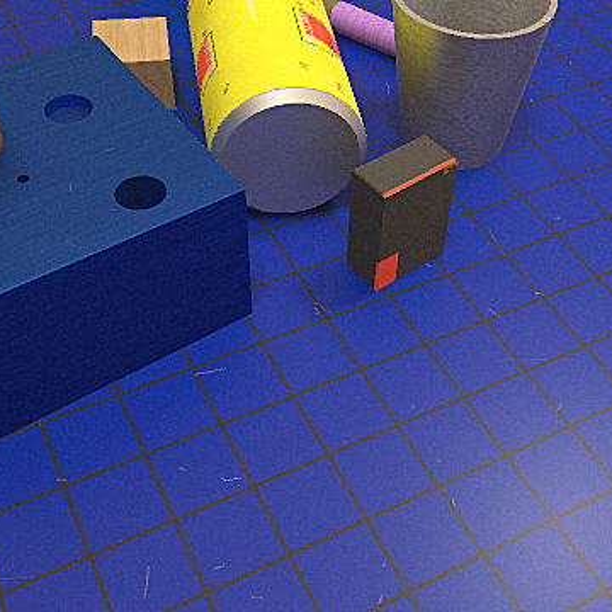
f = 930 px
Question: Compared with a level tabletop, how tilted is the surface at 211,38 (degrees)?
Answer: 51

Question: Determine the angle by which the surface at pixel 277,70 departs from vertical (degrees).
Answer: 86

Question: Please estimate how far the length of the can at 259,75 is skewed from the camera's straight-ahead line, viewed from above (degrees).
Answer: 10

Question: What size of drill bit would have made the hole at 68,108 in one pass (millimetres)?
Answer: 18

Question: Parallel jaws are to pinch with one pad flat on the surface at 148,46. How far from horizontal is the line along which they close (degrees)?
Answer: 90

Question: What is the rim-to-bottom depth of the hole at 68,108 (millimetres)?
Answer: 5

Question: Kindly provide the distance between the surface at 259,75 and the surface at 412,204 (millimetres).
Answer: 81

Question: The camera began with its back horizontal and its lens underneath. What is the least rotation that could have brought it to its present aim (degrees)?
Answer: 42

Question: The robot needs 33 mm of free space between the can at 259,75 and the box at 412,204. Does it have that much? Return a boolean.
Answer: False

